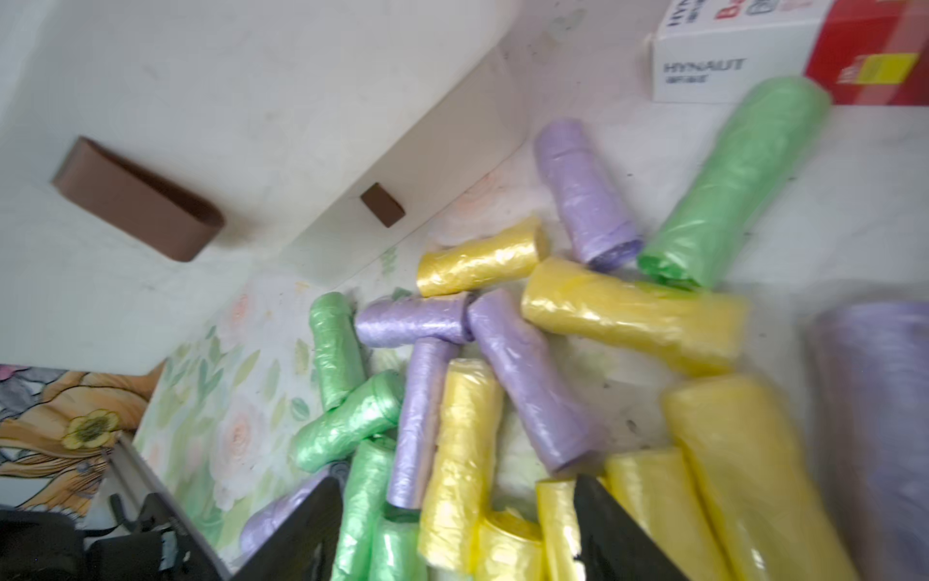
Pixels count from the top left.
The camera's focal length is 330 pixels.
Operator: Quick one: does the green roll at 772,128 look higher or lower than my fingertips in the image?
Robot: In the image, the green roll at 772,128 appears higher than the fingertips.
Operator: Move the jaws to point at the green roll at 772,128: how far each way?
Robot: Slide 15.2 cm right and 8.8 cm up.
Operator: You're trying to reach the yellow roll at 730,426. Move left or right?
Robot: Right for the yellow roll at 730,426.
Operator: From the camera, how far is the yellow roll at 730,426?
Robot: 13.6 cm or so.
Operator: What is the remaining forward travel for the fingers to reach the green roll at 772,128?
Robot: Still 11.5 cm.
